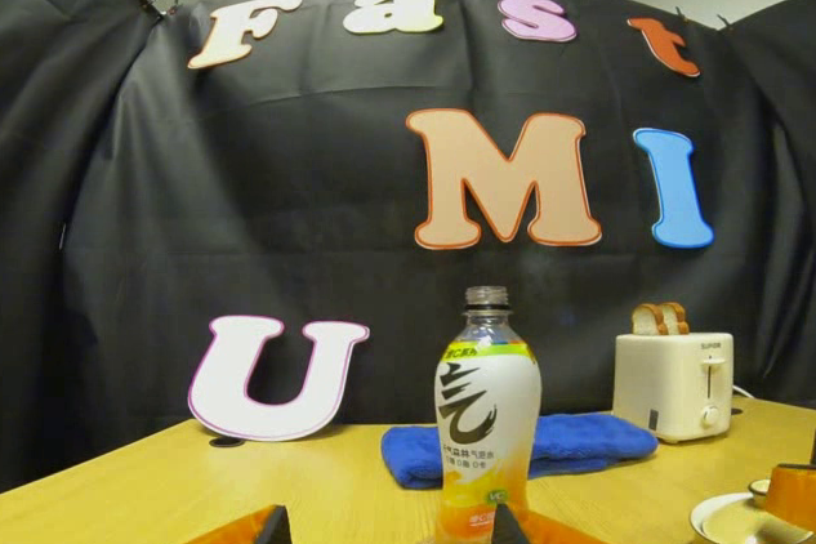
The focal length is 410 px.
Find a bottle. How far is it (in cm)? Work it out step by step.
Location: (489, 380)
Edges: (438, 430), (534, 430)
Size in the image = 534 - 438 = 96 px
Actual size ≈ 5.3 cm
Depth = focal length * actual size / size in the image = 410 * 5.3 / 96 = 22.6 cm
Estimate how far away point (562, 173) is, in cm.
68.1
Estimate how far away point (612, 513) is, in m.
0.282
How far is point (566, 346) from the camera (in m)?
0.699
